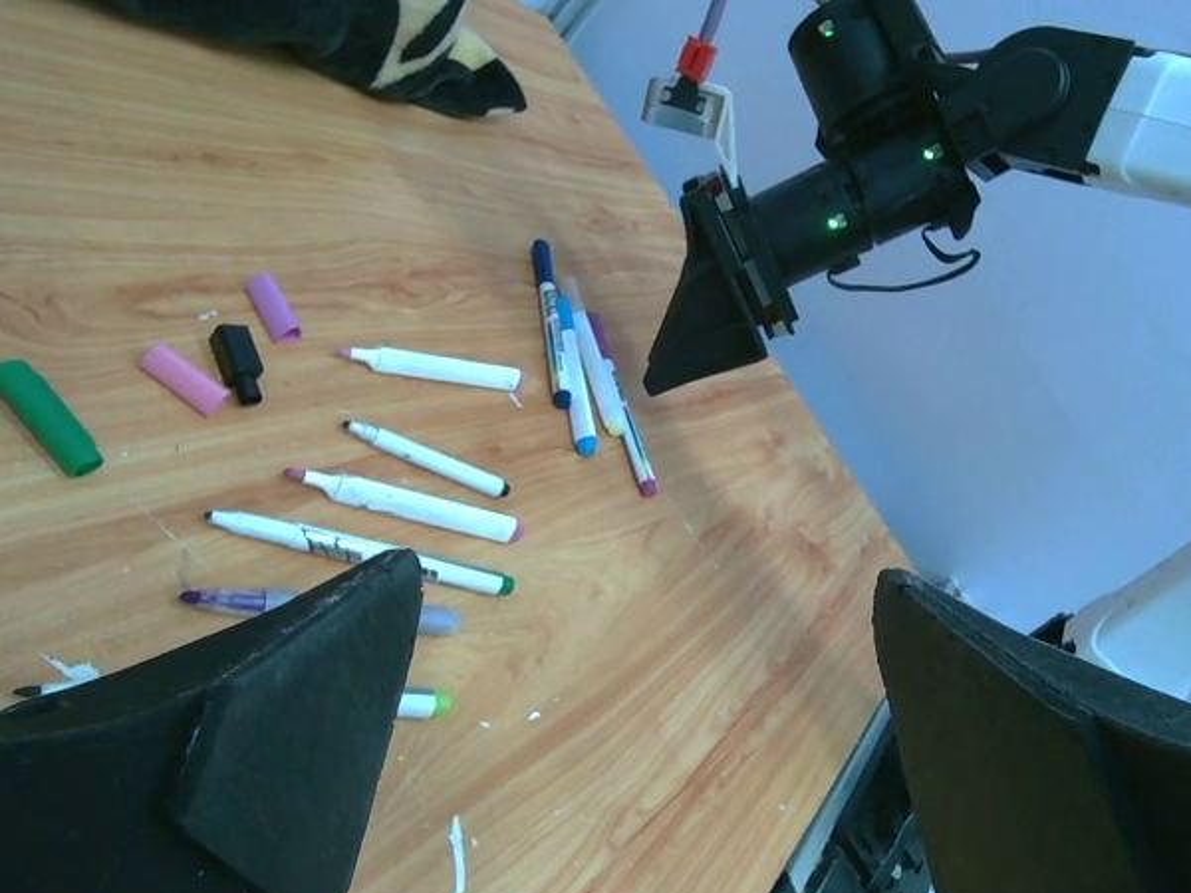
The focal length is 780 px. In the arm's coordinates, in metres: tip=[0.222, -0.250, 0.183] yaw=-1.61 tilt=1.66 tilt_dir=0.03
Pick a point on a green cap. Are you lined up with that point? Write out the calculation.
Green cap: pixel (50, 421)
Going straight down, the gripper lands at: (276, 838)
Gap right in the image ≈ -0.120 m
Gap up in the image ≈ 0.094 m
Image right, in the arm's axes = (cos(yaw), sin(yaw)) = (cos(-1.61), sin(-1.61)) = (-0.039, -0.999)
Image up, in the arm's axes = (-sin(yaw), cos(yaw)) = (0.999, -0.039)
Move = gap right · image right + gap up · image up = -0.120 · (-0.039, -0.999) + 0.094 · (0.999, -0.039) = (0.099, 0.116) m
Goal = tip + move = (0.222, -0.250) + (0.099, 0.116) = (0.321, -0.134) m
Length of the move = √(0.099² + 0.116²) = 0.153 m
Lined up (within 0.02 m)? 0.153 ≥ 0.02, so no
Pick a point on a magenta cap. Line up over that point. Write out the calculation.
Magenta cap: pixel (280, 318)
Going straight down, the gripper lands at: (276, 838)
Gap right in the image ≈ -0.081 m
Gap up in the image ≈ 0.195 m
Image right, in the arm's axes = (cos(yaw), sin(yaw)) = (cos(-1.61), sin(-1.61)) = (-0.039, -0.999)
Image up, in the arm's axes = (-sin(yaw), cos(yaw)) = (0.999, -0.039)
Move = gap right · image right + gap up · image up = -0.081 · (-0.039, -0.999) + 0.195 · (0.999, -0.039) = (0.198, 0.073) m
Goal = tip + move = (0.222, -0.250) + (0.198, 0.073) = (0.420, -0.177) m
Length of the move = √(0.198² + 0.073²) = 0.211 m
Already lined up (within 0.02 m)? 0.211 ≥ 0.02, so no
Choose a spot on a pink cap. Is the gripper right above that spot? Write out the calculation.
Pink cap: pixel (165, 366)
Going straight down, the gripper lands at: (276, 838)
Gap right in the image ≈ -0.104 m
Gap up in the image ≈ 0.140 m
Image right, in the arm's axes = (cos(yaw), sin(yaw)) = (cos(-1.61), sin(-1.61)) = (-0.039, -0.999)
Image up, in the arm's axes = (-sin(yaw), cos(yaw)) = (0.999, -0.039)
Move = gap right · image right + gap up · image up = -0.104 · (-0.039, -0.999) + 0.140 · (0.999, -0.039) = (0.144, 0.098) m
Goal = tip + move = (0.222, -0.250) + (0.144, 0.098) = (0.366, -0.152) m
Length of the move = √(0.144² + 0.098²) = 0.174 m
Lined up (within 0.02 m)? 0.174 ≥ 0.02, so no
